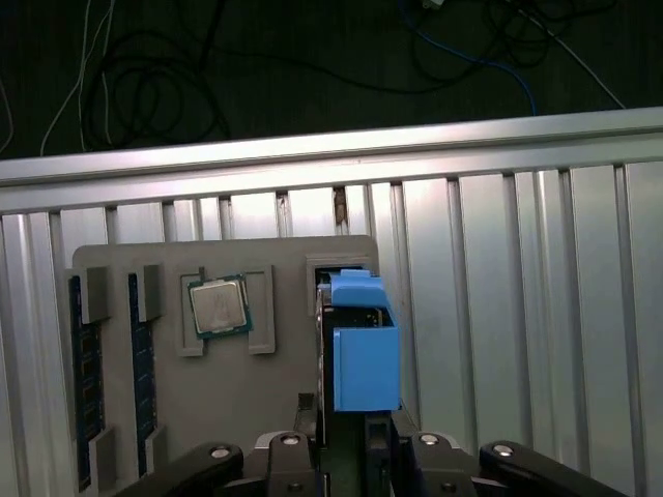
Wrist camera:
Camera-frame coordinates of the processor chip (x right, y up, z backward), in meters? -0.072, -0.034, -0.265
